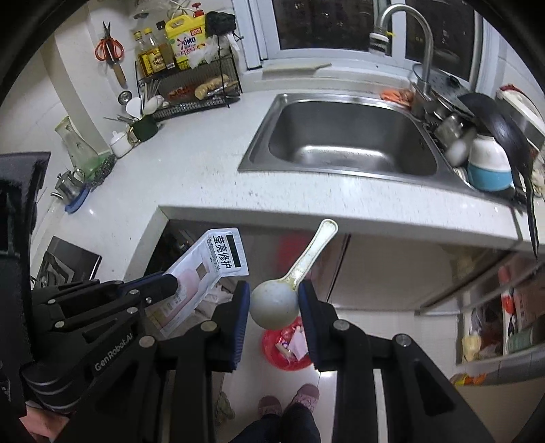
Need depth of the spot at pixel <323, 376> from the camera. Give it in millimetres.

713 mm

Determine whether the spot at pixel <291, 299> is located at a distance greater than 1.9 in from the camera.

yes

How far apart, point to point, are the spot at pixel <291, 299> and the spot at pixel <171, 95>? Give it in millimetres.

773 mm

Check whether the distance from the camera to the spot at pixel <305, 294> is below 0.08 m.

no

